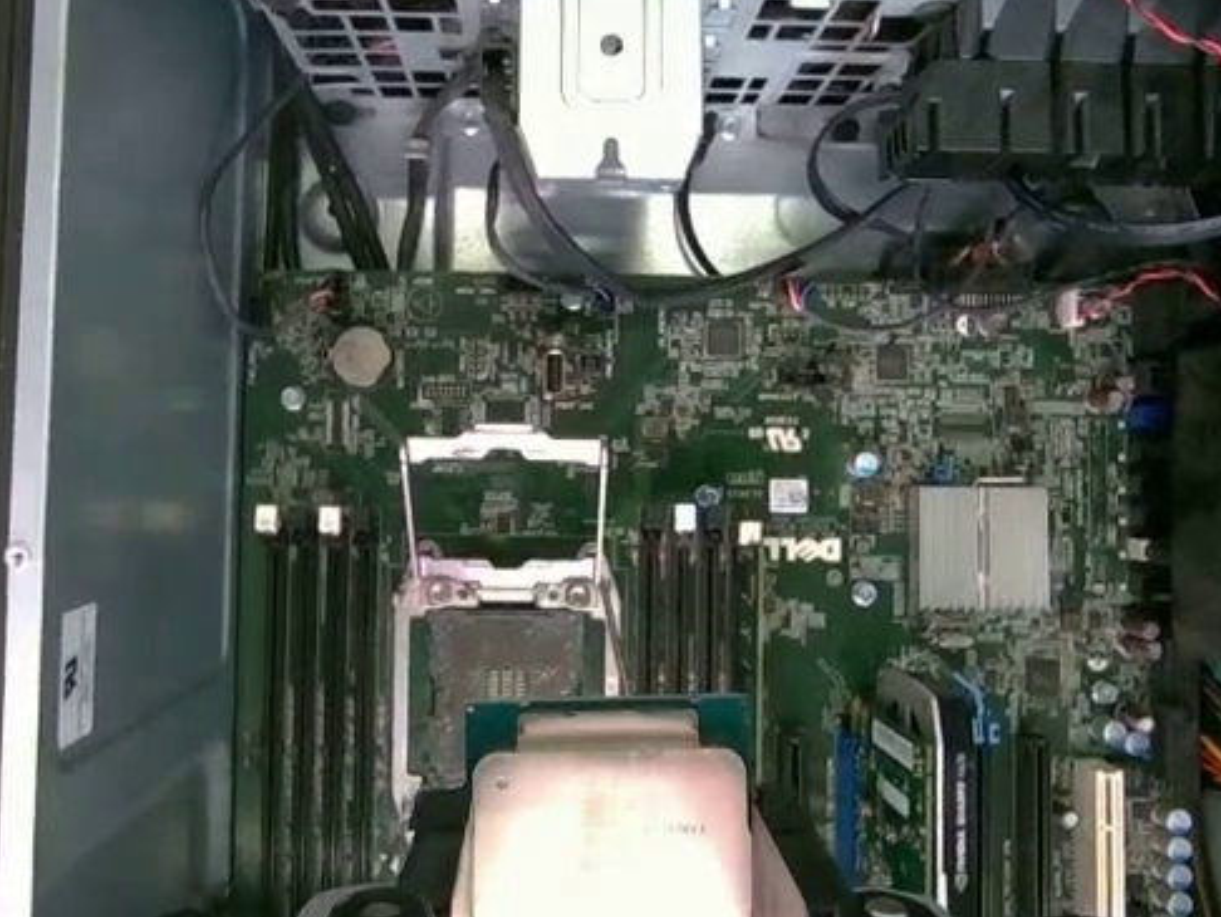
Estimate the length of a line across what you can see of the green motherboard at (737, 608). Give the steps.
Physical span ≈ 30.0 cm
Opposite edges: (239, 596), (1123, 619)
Apparent span = √((1123 − 239)² + (619 − 596)²) = 884 px
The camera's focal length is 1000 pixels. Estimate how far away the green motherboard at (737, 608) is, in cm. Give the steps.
Depth = focal length × physical span ÷ apparent span = 1000 × 30.0 ÷ 884 = 33.9 cm
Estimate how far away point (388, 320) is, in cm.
34.1
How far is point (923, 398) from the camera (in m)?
0.34
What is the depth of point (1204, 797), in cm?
32.4
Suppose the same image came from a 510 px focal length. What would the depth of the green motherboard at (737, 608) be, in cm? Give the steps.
Depth = focal length × physical span ÷ apparent span = 510 × 30.0 ÷ 884 = 17.3 cm
